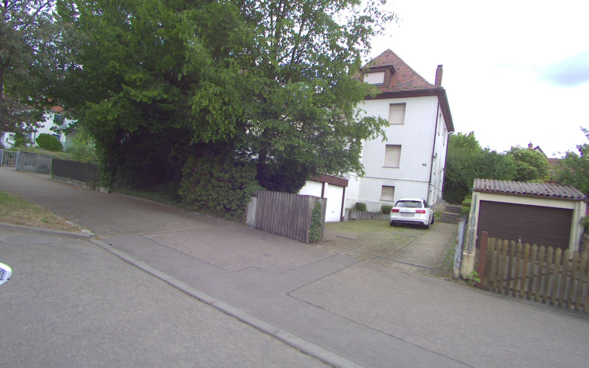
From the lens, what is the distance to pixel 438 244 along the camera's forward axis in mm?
10585

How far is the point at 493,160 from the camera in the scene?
22554 mm

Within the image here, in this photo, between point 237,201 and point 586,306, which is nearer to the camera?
point 586,306

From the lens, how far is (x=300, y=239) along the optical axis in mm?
8032

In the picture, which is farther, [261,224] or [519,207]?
[519,207]

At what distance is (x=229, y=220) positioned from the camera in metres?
9.39

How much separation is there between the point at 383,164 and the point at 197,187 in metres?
14.9

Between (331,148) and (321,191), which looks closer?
(331,148)

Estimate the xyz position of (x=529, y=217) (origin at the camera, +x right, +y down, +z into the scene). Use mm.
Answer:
(9093, 939, 11760)

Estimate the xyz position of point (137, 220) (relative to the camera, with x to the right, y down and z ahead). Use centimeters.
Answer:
(-420, 72, 804)

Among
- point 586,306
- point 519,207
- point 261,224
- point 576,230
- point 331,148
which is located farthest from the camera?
point 519,207

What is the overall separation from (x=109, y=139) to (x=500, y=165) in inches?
973

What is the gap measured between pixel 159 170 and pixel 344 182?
34.0 ft

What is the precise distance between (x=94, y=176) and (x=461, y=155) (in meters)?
37.4

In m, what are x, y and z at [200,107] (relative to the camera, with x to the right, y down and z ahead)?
(-2.55, -2.19, 8.11)

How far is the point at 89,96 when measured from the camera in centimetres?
991

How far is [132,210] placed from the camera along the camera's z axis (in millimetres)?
9561

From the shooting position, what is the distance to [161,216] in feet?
29.5

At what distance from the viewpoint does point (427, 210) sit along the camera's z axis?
1458 centimetres

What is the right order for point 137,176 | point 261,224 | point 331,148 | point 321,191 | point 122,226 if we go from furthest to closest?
1. point 321,191
2. point 137,176
3. point 331,148
4. point 261,224
5. point 122,226

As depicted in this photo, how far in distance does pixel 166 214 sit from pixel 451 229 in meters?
14.0

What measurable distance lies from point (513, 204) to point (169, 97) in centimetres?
1313

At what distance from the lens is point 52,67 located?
7.34 metres
